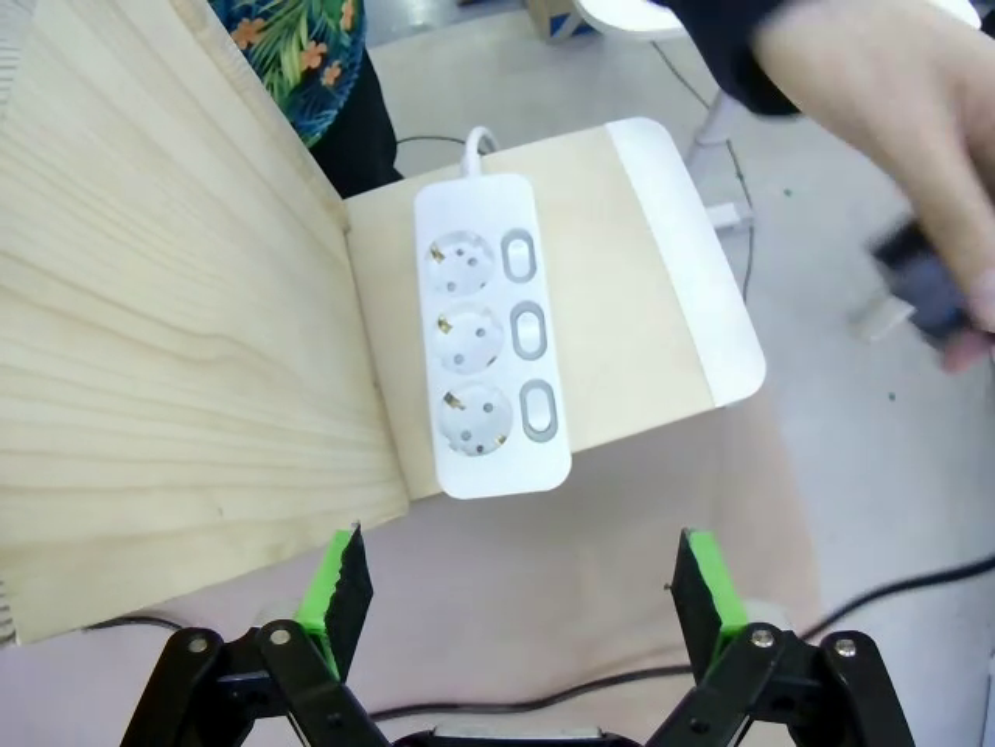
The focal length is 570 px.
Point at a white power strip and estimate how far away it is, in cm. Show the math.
Location: (495, 396)
Edge pixels: (423, 328), (549, 312)
Size in the image = √((549 − 423)² + (328 − 312)²) = 127 px
Physical size ≈ 6.9 cm
Distance from the camera = focal length × physical size / size in the image = 570 × 6.9 / 127 = 31.0 cm
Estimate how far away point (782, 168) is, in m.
1.352
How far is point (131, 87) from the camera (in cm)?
11.2
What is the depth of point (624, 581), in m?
0.356
